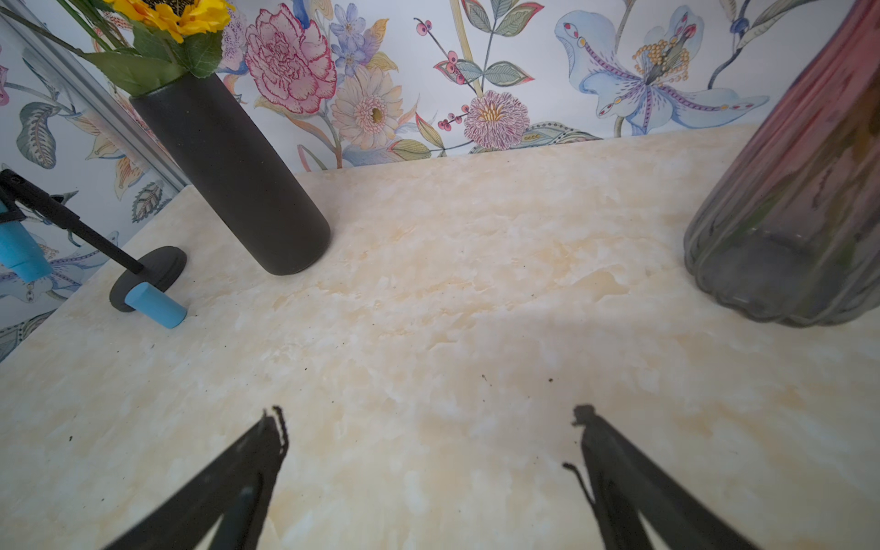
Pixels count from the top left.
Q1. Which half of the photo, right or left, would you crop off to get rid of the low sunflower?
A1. left

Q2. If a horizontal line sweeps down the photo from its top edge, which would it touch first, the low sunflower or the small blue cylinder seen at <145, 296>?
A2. the low sunflower

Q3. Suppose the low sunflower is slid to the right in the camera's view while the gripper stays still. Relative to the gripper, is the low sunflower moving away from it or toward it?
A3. toward it

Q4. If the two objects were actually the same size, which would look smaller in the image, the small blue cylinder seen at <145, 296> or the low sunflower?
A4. the small blue cylinder

